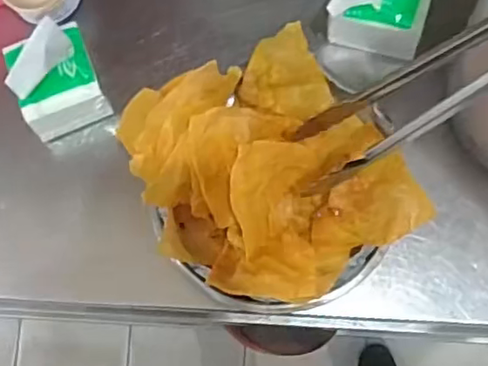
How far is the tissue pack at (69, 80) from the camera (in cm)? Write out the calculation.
Endpoints: (30, 36), (70, 134)
True size ≈ 12.3 cm
Size in pixels = sqrt((70 - 30)^2 + (134 - 36)^2) = 106 px
Focal length ≈ 590 px
Distance = focal length * true size / size in pixels = 590 * 12.3 / 106 = 68.5 cm
